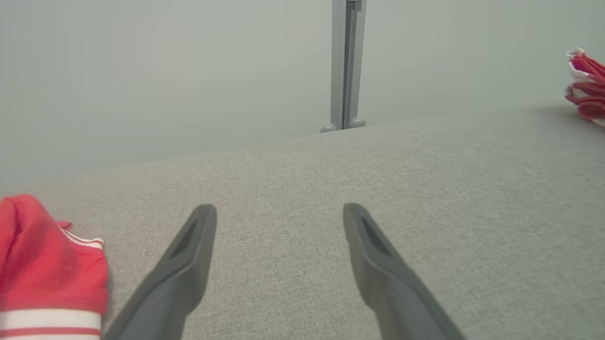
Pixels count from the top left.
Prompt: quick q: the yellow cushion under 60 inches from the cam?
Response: I don't see a yellow cushion.

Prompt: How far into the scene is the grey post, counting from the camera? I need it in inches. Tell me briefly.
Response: Around 26.5 inches.

